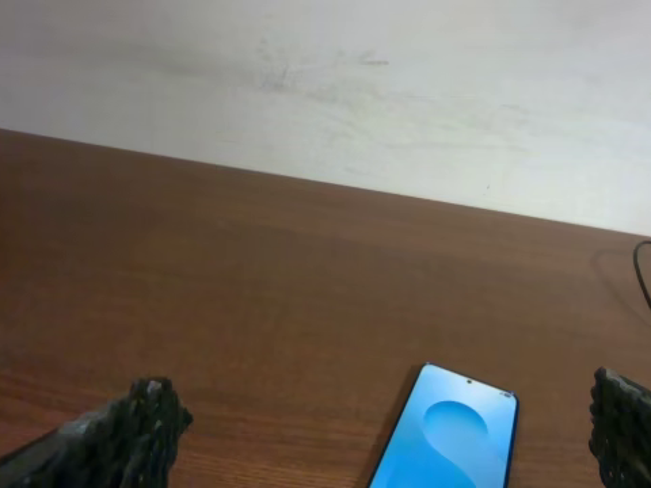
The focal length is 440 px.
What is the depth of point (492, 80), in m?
0.547
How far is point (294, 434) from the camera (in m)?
0.274
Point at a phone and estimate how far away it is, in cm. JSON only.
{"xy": [448, 449], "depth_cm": 27.5}
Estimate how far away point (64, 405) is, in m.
0.265
